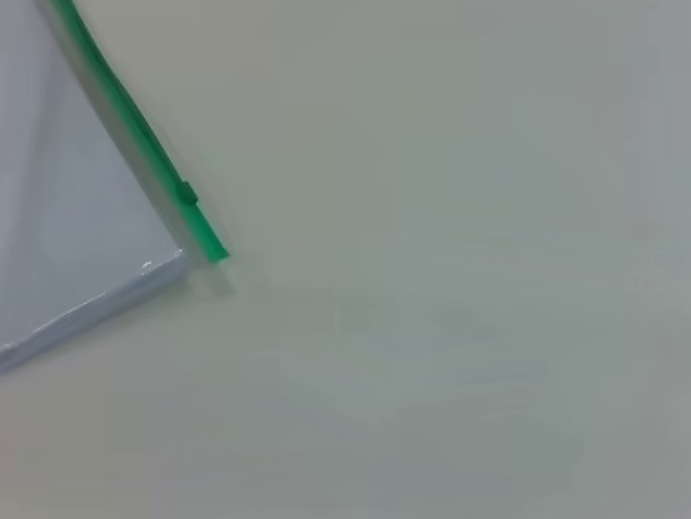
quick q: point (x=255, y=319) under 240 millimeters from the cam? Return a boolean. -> false
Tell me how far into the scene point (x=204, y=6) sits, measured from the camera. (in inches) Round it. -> around 26 inches
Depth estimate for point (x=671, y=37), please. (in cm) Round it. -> around 65 centimeters
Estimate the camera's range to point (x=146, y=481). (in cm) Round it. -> around 49 centimeters
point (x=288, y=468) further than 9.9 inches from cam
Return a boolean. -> true
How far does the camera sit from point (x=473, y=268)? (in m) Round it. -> around 0.55 meters
